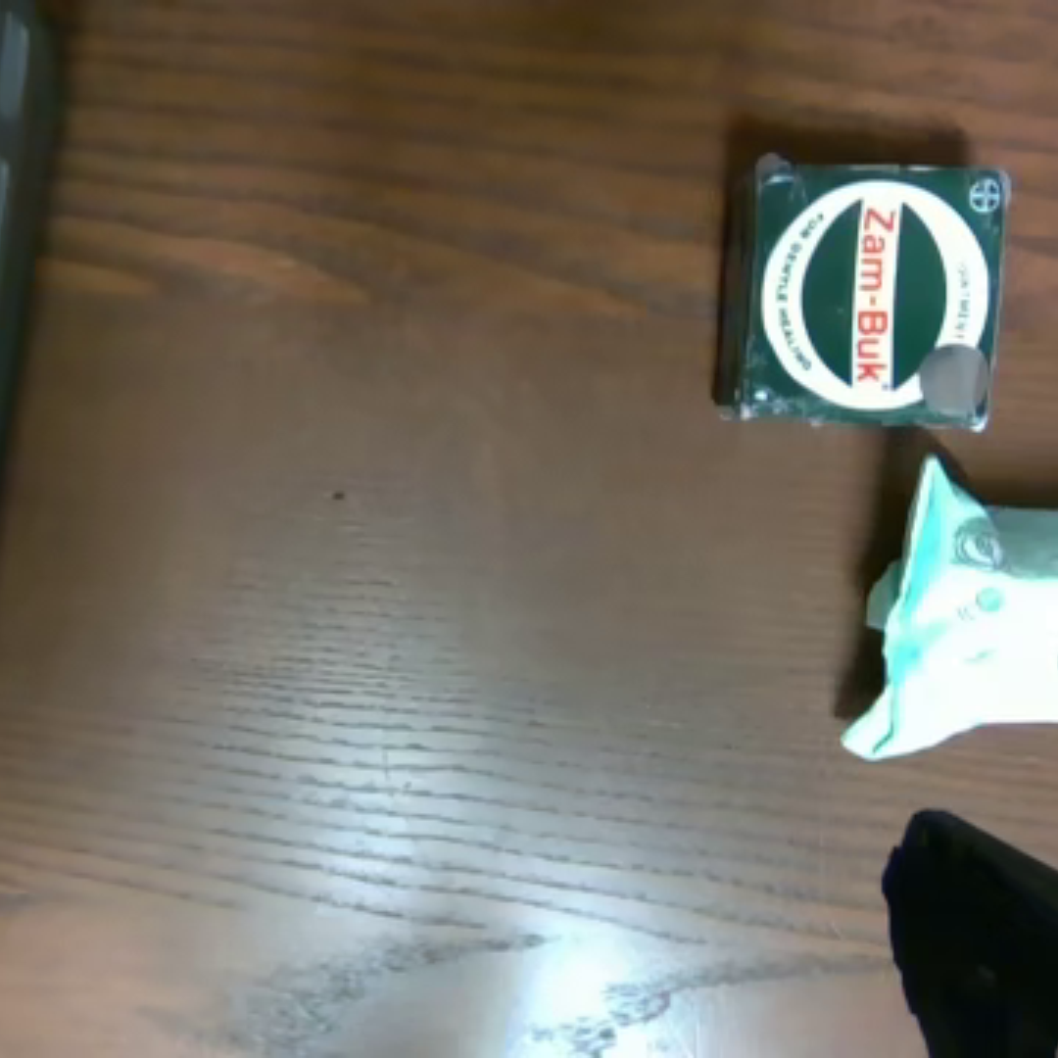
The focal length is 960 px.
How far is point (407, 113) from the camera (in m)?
0.26
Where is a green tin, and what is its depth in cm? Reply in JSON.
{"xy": [865, 260], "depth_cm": 23.2}
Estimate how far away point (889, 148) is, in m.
0.25
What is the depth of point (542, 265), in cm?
26.2
